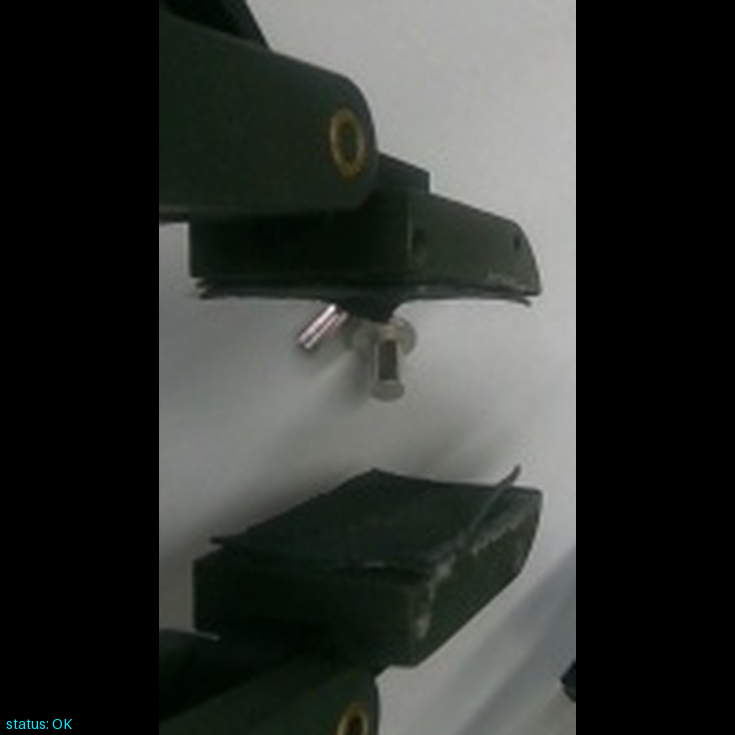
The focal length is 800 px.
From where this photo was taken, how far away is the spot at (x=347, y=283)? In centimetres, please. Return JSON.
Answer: {"estimate_cm": 8.0}
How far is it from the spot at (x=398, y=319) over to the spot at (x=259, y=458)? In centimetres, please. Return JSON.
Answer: {"estimate_cm": 2.8}
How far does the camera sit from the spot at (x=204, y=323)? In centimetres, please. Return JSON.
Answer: {"estimate_cm": 11.3}
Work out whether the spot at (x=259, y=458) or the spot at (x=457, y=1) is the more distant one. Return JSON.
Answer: {"estimate": "spot at (x=457, y=1)"}
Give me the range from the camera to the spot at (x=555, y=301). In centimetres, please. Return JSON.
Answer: {"estimate_cm": 12.6}
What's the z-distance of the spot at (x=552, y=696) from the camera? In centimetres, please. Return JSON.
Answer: {"estimate_cm": 11.1}
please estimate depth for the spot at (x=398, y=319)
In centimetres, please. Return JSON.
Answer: {"estimate_cm": 11.7}
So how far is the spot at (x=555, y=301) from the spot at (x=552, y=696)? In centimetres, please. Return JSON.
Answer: {"estimate_cm": 5.9}
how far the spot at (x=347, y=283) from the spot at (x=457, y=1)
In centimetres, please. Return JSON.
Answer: {"estimate_cm": 8.2}
